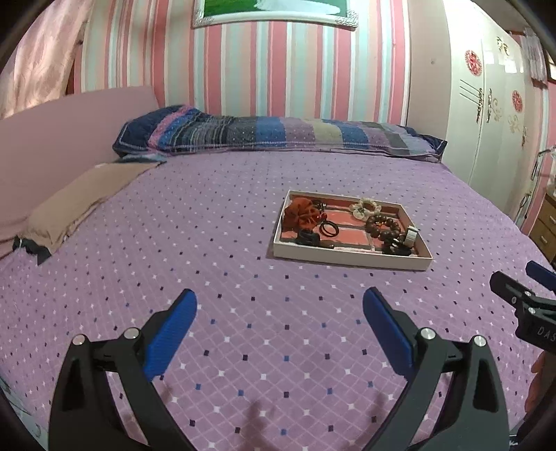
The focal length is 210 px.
Prompt: The surface at [161, 321] vs the surface at [237, 96]: is the first one nearer the camera? Yes or no?
Response: Yes

Prompt: how far away is the surface at [204, 82] from the surface at [237, 96]
Answer in m.
Response: Close to 0.324m.

Prompt: Along the optical axis, what's the offset from the surface at [377, 366] to the surface at [399, 275] in m?
Response: About 0.142m further away.

Prompt: Determine whether the surface at [277, 297] is positioned at a distance of less than 0.2m from the camera. Yes or no?
Response: No

